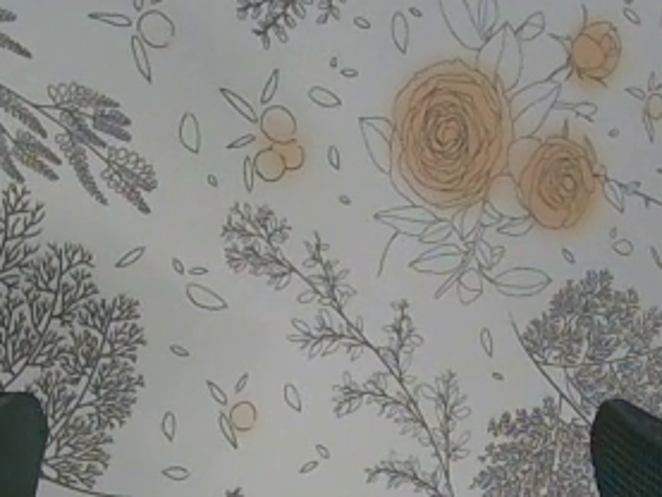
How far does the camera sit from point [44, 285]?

Around 20.5 cm

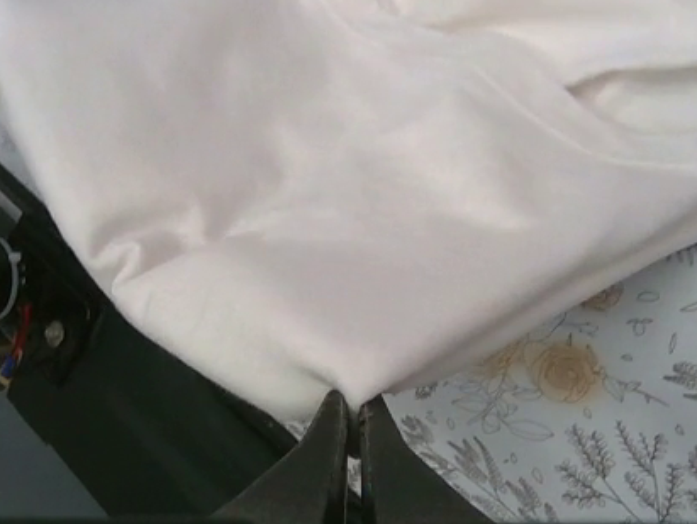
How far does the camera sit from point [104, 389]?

Around 45.5 cm

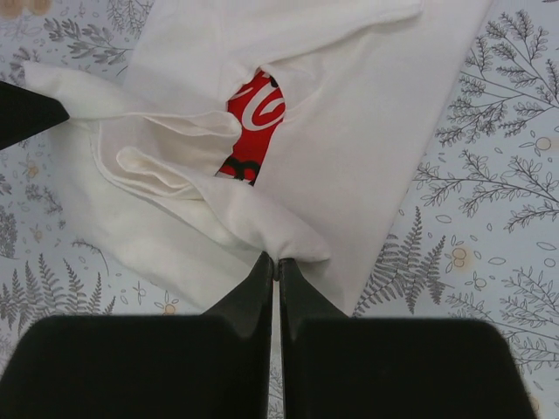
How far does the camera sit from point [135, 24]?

Around 31.9 cm

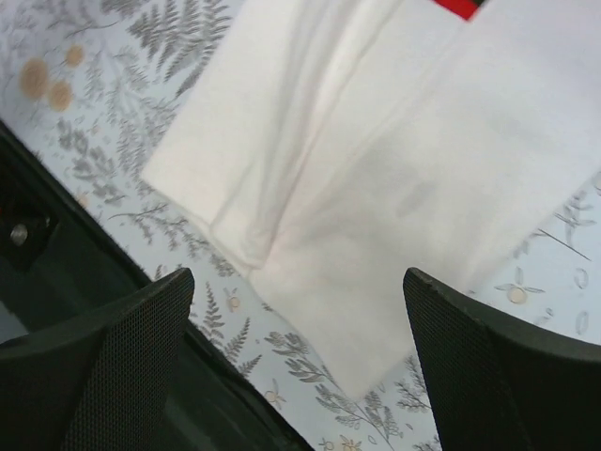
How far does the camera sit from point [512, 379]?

Around 7.2 cm

